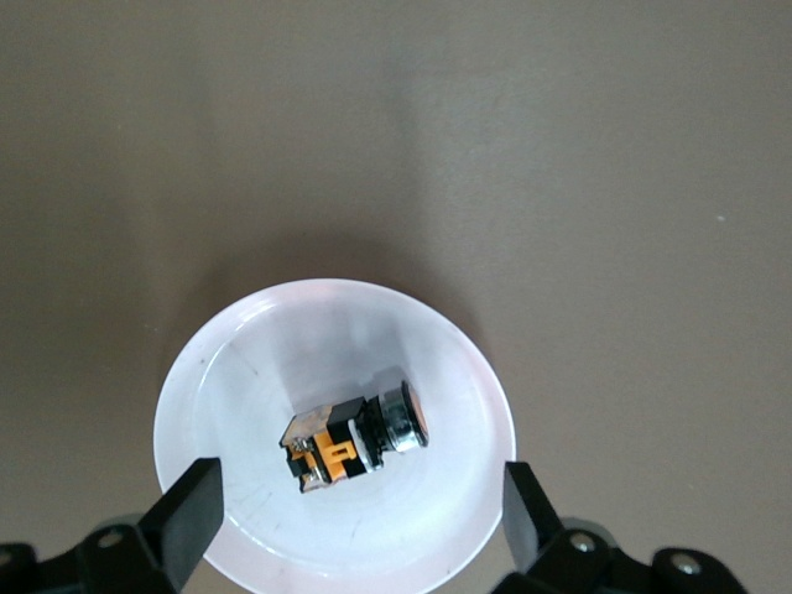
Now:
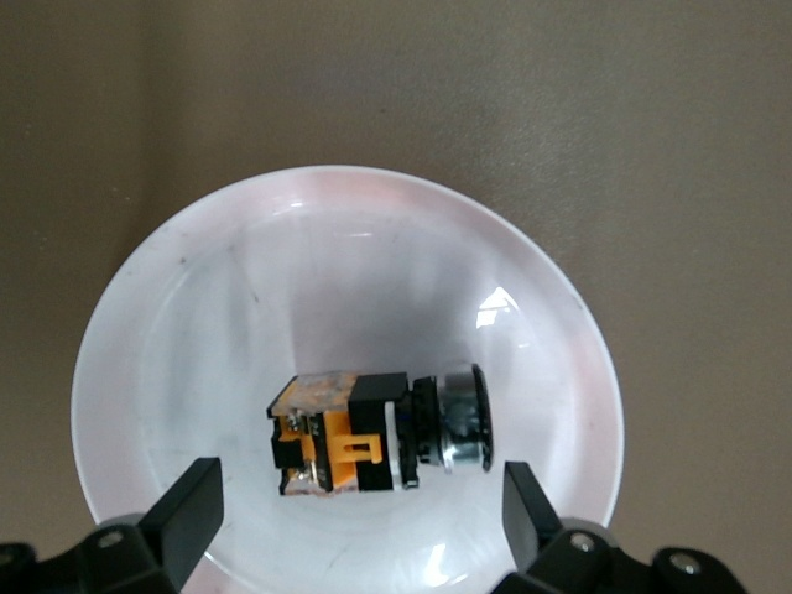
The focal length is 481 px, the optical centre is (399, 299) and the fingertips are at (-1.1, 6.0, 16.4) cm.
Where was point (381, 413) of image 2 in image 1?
[347, 427]
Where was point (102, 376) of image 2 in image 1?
[171, 449]
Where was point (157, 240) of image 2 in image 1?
[184, 355]
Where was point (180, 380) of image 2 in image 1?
[220, 438]
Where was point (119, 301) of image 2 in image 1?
[169, 398]
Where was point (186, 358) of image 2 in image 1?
[221, 422]
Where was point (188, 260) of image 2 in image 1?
[206, 360]
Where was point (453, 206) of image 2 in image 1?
[364, 287]
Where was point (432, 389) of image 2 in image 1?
[377, 404]
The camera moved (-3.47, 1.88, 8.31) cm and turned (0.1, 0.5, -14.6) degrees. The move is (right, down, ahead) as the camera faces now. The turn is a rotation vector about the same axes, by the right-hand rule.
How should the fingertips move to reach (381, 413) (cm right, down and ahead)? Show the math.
Match in image 1: (347, 427)
Lens distortion: small
Corrected for the turn = (347, 427) rotated by (-0.1, -0.5, 14.6) degrees = (312, 410)
Shift in x = 312 − 381 = -69 px
Pixels from centre = 312 − 399 = -87 px
Depth = (focal length × move right − pixels from centre × move ahead) / shift = (481 × (-3.47) − (-87) × 8.31) / (-69) = (-1669.07 − (-722.97)) / (-69) = -946.1 / (-69) = 13.7 cm
Right of the camera = (x − centre x) × depth / focal length = (381 − 399) × 13.7 / 481 = -0.5 cm
Down from the camera = (y − centre y) × depth / focal length = (413 − 299) × 13.7 / 481 = 3.2 cm
Offset = (right, down, depth) − fingertips = (-0.5, 3.2, 13.7) − (-1.1, 6.0, 16.4) = (0.6, -2.8, -2.7) cm
Would closing now pinch that exact spot? no
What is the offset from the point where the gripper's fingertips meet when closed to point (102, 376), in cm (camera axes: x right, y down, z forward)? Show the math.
Match in image 1: (171, 449)
Lens distortion: small
Corrected for the turn = (171, 449) rotated by (-0.1, -0.5, 14.6) degrees = (135, 387)
Shift in x = 135 − 102 = 33 px
Pixels from centre = 135 − 399 = -264 px
Depth = (focal length × move right − pixels from centre × move ahead) / shift = (481 × (-3.47) − (-264) × 8.31) / 33 = (-1669.07 − (-2193.84)) / 33 = 524.77 / 33 = 15.9 cm
Right of the camera ≈ -10.0 cm
Down from the camera ≈ 2.6 cm
Offset = (right, down, depth) − fingertips = (-10.0, 2.6, 15.9) − (-1.1, 6.0, 16.4) = (-8.9, -3.4, -0.5) cm
Would closing now pinch that exact spot? no
